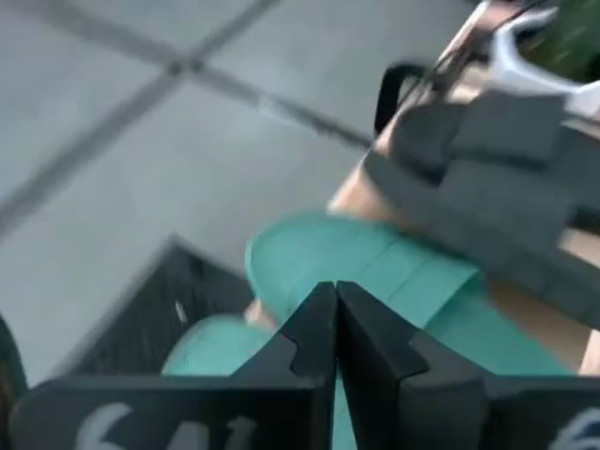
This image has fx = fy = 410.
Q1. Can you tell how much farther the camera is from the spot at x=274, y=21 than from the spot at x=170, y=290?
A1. The spot at x=274, y=21 sits 158.6 cm further back.

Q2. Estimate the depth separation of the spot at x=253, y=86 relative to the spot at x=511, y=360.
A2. By about 176.8 cm.

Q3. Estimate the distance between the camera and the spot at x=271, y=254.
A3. Its depth is about 28.0 cm.

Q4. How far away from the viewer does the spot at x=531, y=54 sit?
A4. It's about 46.1 cm away.

